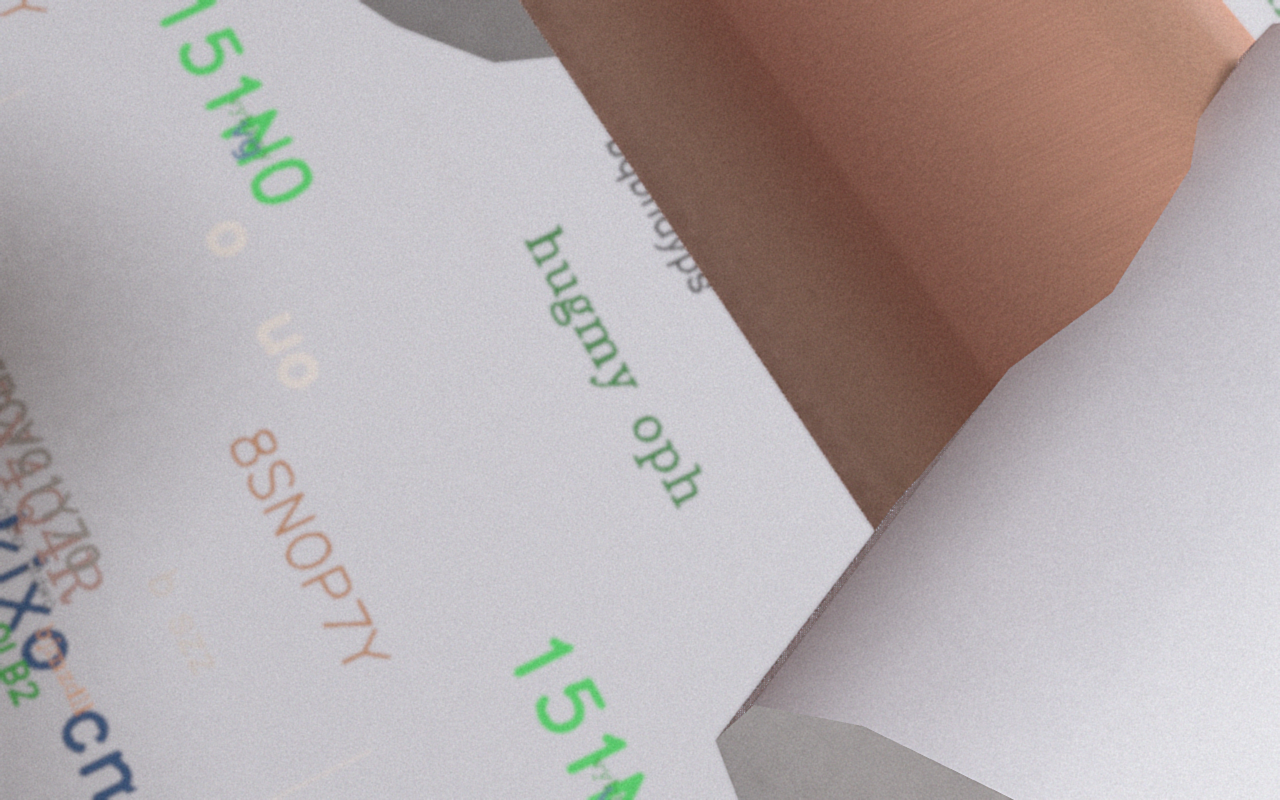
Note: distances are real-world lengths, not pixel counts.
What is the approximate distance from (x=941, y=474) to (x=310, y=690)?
362 mm

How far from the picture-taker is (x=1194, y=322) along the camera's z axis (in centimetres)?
41.3

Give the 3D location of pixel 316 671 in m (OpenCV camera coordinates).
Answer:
(-0.065, 0.055, 0.770)

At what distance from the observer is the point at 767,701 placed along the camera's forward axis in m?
0.414

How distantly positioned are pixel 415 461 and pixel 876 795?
0.383m

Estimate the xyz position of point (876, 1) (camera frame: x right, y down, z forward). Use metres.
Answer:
(0.028, -0.048, 0.457)

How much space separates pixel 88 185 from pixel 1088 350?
429mm

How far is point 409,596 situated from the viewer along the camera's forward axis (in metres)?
0.776

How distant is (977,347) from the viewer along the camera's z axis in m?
0.434

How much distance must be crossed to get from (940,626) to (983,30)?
0.280 feet

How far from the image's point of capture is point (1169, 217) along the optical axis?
1.414 ft

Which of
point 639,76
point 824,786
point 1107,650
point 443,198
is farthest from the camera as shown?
point 443,198

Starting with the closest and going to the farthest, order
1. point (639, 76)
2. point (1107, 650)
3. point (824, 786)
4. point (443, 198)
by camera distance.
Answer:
point (1107, 650)
point (824, 786)
point (639, 76)
point (443, 198)

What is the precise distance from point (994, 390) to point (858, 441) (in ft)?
0.093

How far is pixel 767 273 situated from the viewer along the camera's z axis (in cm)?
46.3

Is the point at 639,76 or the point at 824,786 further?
the point at 639,76

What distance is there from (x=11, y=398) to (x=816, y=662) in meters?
0.412

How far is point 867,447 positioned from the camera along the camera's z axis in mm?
451

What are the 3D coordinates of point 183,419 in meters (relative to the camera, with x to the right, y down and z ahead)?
(-0.095, 0.004, 0.793)

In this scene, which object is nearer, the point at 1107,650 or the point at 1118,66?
the point at 1107,650

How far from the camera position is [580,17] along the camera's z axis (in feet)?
1.623

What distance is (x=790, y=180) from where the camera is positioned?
18.07 inches
